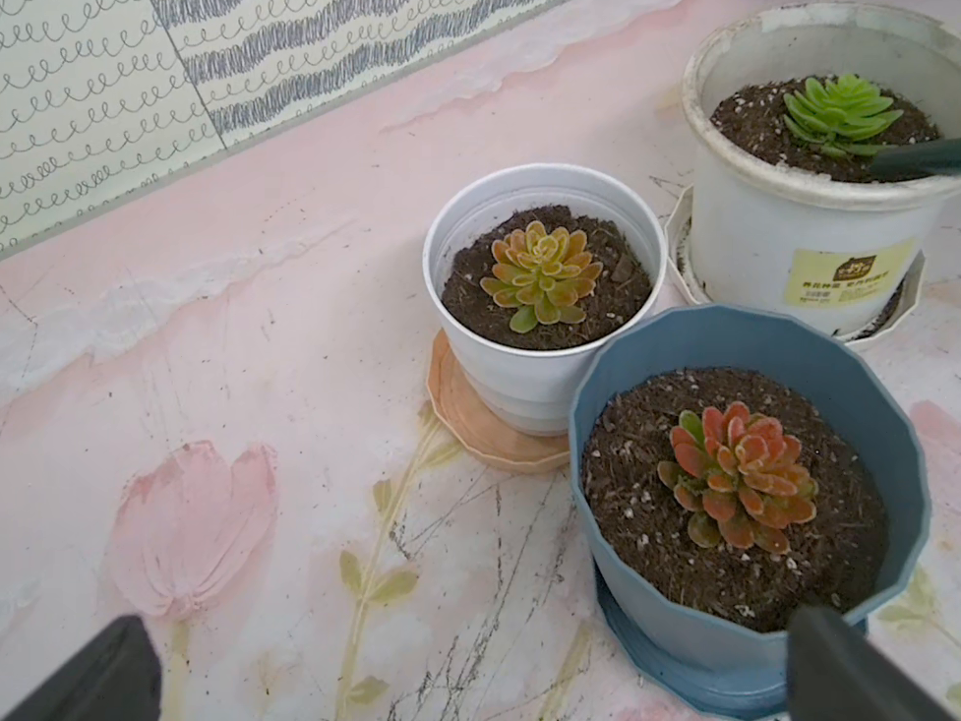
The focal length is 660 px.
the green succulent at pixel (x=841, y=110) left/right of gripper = right
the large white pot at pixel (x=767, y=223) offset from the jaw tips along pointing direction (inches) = 11
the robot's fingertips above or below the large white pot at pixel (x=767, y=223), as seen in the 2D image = below
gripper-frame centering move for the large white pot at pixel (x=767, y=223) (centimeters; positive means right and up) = [16, -5]
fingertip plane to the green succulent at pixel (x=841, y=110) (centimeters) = 32
